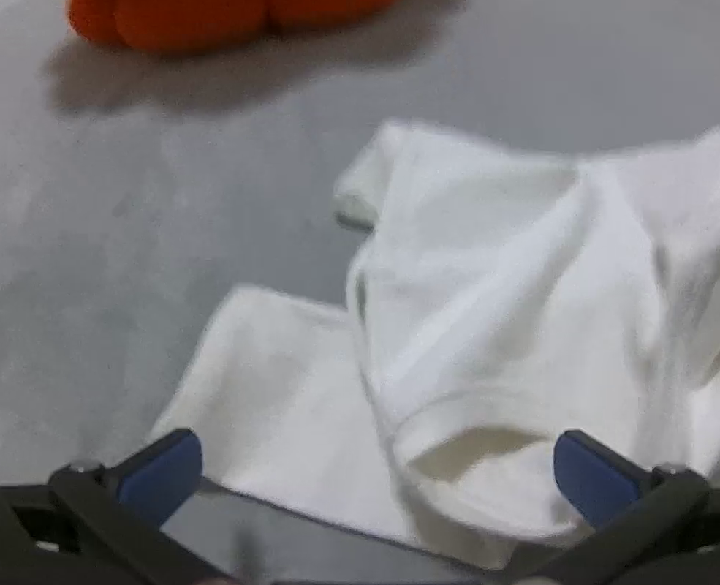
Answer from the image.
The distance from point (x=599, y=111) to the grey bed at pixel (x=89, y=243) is 33 cm.
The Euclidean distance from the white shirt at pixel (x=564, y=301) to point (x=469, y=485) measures 7 cm.
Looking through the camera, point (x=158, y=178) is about 31 cm away.
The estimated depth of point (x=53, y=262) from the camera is 27 cm.
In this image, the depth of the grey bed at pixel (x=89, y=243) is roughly 28 cm.
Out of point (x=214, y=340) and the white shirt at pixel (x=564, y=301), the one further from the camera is point (x=214, y=340).
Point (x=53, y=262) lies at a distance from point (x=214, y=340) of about 13 cm.
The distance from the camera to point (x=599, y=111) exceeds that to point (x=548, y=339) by 15 cm.
